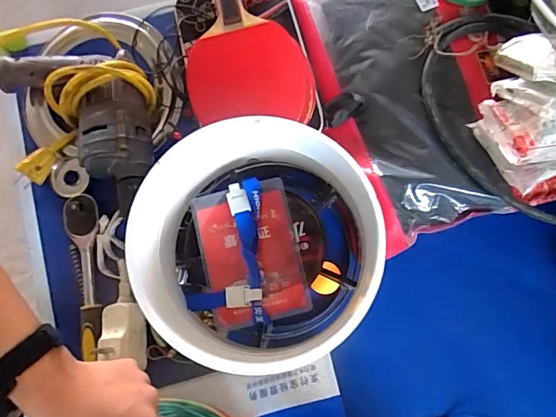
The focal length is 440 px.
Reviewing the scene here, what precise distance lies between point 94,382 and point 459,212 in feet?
1.452

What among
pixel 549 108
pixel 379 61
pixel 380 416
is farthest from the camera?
pixel 379 61

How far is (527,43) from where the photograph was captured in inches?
21.28

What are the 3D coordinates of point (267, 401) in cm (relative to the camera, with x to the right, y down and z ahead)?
(-1.2, 23.1, 53.0)

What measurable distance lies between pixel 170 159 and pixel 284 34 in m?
0.271

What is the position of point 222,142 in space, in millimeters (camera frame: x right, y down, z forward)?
(-50, -61, 412)

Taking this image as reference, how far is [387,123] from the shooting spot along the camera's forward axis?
1.836 ft

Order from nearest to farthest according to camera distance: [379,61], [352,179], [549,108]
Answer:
[352,179], [549,108], [379,61]

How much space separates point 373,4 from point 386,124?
18.0cm

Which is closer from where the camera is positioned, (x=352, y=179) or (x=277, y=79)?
(x=352, y=179)

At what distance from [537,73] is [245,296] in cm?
41.7

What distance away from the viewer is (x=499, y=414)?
1.703ft

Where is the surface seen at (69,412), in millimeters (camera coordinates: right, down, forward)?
(-179, 176, 397)

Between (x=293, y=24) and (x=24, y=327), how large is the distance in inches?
19.69

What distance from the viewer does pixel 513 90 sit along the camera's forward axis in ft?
1.673

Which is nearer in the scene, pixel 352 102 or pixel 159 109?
pixel 352 102

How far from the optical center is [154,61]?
642mm

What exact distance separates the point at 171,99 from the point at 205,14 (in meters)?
0.130

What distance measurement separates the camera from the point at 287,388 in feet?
1.739

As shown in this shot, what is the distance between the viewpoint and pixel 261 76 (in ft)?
1.961

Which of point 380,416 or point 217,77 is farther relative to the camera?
point 217,77

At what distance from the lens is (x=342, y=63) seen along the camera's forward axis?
596 mm

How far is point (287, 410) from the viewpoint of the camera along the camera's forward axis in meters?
0.529
